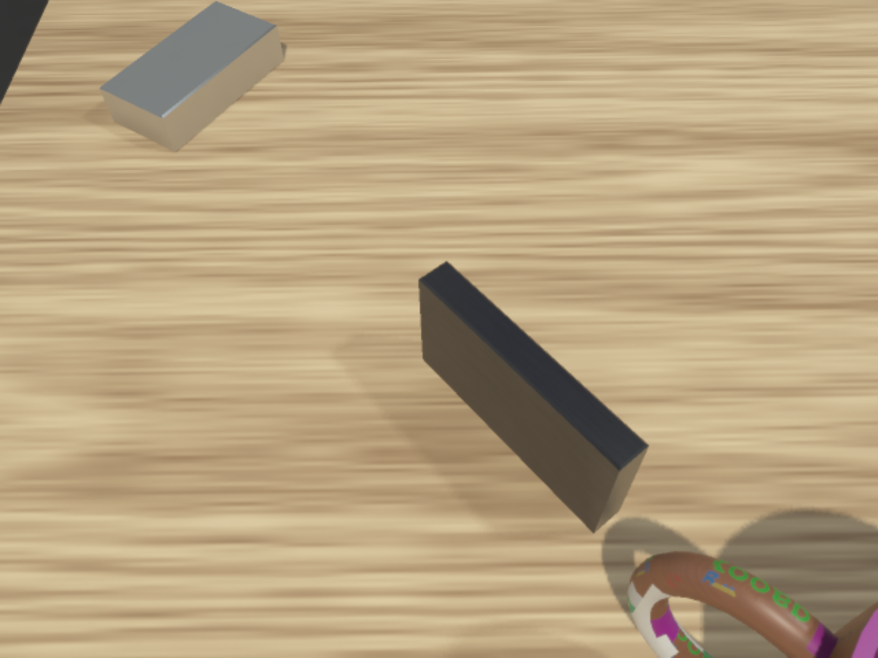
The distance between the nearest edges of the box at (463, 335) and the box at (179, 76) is 15.8cm.
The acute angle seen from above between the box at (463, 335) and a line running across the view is 50 deg.
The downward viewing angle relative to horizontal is 55 deg.
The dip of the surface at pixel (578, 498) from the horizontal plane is 90 deg.
